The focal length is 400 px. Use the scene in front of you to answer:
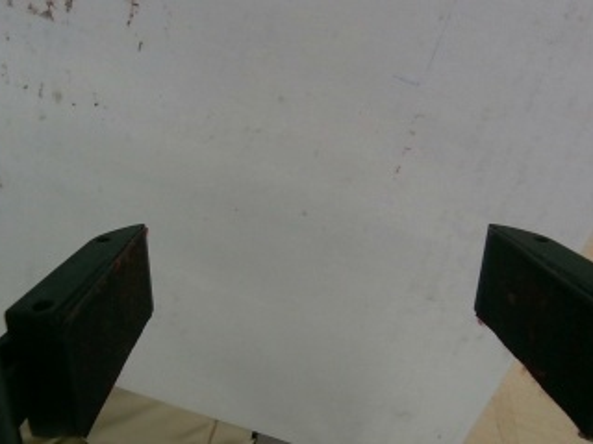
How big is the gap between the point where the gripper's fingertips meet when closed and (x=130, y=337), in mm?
51

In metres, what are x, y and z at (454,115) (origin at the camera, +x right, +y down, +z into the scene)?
(0.082, -0.055, 0.212)

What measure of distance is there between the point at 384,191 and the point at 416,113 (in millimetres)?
44

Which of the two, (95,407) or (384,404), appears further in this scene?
(384,404)

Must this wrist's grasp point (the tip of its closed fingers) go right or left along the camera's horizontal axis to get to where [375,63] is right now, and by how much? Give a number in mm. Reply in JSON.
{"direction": "right", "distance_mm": 37}

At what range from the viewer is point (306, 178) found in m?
0.225

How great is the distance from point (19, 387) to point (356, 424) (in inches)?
9.92

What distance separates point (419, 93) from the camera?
0.210 m

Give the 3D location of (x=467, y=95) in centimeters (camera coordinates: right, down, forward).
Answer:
(8.7, -6.5, 20.9)

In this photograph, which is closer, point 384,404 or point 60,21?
point 60,21

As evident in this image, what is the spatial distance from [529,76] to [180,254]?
0.690ft

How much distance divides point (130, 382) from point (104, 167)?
0.484ft

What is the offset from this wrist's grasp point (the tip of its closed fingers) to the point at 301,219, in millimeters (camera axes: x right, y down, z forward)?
(0, -8, 119)

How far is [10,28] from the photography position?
0.207m

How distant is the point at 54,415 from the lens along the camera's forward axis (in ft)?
0.207

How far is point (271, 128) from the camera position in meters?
0.217

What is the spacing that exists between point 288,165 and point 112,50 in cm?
11.2

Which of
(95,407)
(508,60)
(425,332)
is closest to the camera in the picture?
(95,407)

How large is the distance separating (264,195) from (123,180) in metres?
0.082

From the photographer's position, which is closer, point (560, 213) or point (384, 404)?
point (560, 213)

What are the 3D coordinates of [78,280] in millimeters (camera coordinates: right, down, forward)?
(-38, 10, 69)

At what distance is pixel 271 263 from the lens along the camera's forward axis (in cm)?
24.0

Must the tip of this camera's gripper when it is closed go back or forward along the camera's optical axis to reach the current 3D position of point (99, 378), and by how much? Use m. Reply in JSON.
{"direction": "back", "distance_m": 0.042}

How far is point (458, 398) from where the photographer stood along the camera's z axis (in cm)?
26.2

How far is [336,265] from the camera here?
239mm

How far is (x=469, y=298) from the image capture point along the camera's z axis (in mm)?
242

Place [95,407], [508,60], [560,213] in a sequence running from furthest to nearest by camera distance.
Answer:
[560,213] > [508,60] > [95,407]
